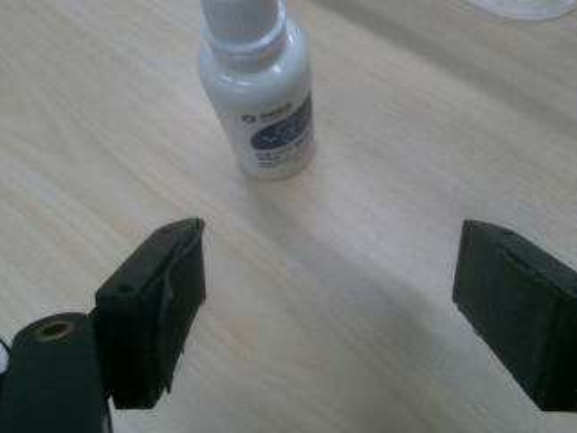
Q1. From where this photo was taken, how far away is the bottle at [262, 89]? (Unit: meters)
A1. 0.10 m

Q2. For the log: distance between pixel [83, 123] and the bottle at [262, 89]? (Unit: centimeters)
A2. 10 cm

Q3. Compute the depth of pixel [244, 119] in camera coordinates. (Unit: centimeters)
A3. 11 cm

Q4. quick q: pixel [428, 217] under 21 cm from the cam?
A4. yes

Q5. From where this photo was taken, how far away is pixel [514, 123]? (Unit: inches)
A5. 6 in

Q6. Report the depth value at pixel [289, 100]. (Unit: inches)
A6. 4 in

